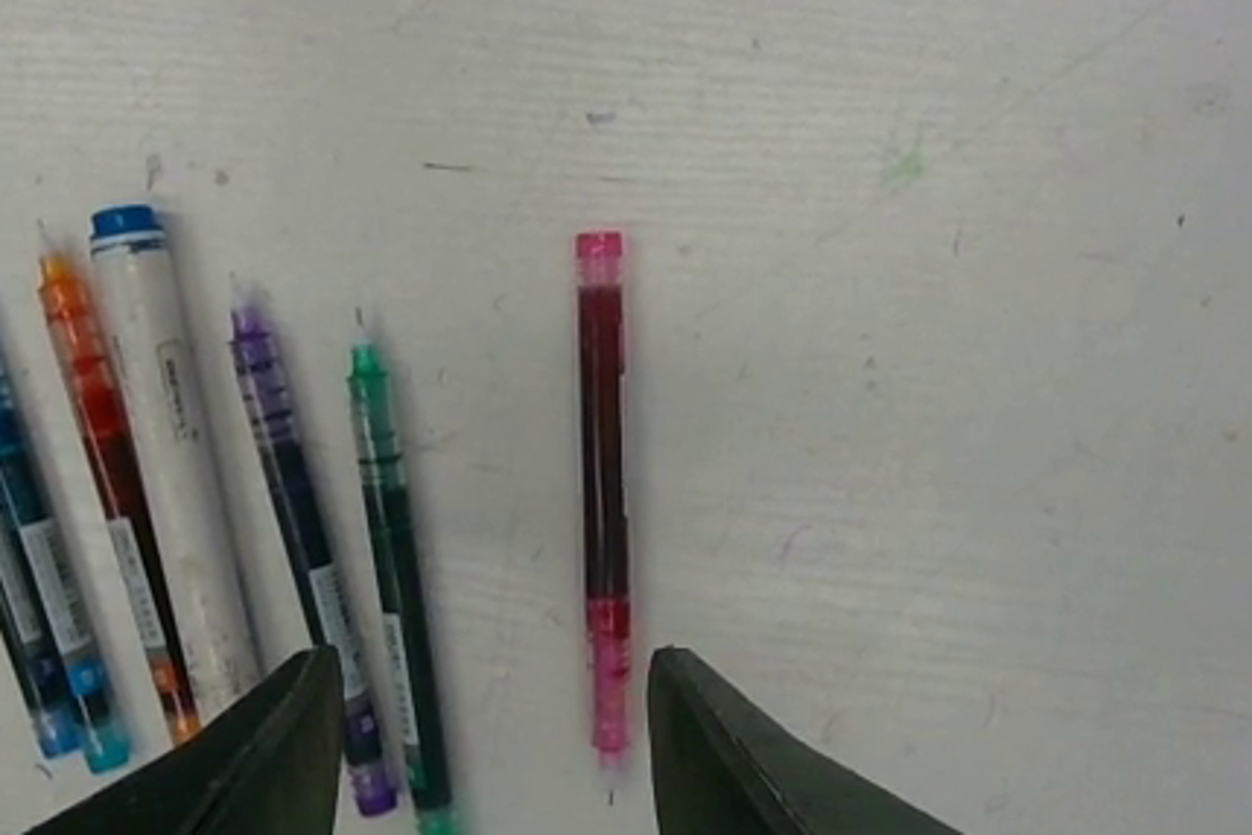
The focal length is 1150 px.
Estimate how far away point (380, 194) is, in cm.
23.8
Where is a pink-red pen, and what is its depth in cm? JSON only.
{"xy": [605, 494], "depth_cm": 24.1}
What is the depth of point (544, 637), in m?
0.25
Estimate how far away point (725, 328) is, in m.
0.24
